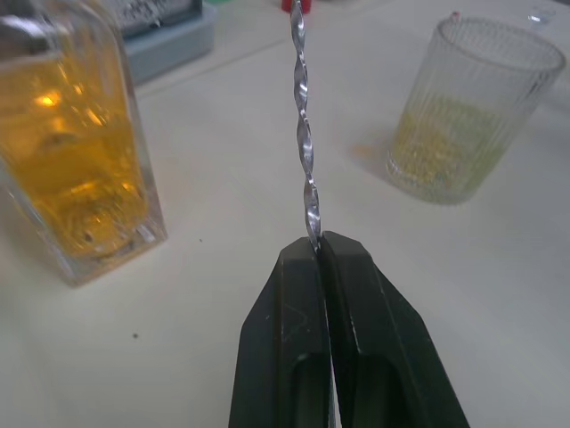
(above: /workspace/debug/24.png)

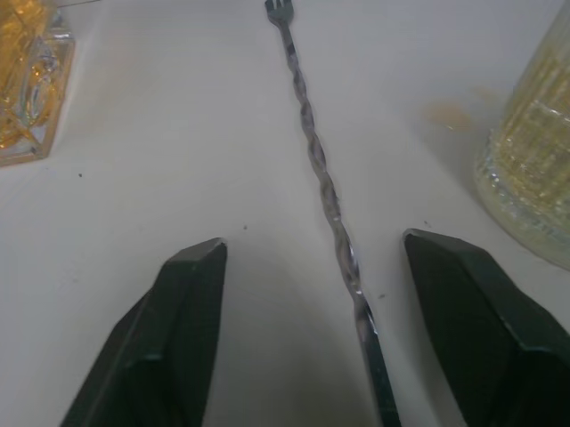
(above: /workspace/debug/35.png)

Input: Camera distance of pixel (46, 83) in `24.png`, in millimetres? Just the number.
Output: 111
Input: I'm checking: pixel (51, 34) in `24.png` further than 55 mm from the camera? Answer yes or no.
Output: yes
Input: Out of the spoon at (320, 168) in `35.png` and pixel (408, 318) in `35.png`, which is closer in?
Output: pixel (408, 318) in `35.png`
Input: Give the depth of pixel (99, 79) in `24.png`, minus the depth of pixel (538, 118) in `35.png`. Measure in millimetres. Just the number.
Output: 32
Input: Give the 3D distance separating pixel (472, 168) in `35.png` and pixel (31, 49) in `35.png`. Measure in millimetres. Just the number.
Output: 171
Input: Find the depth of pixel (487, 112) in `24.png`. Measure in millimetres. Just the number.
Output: 183
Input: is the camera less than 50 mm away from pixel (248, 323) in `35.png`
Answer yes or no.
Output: no
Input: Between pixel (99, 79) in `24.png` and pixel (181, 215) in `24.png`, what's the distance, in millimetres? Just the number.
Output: 81
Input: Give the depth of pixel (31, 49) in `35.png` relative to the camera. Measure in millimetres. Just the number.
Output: 133
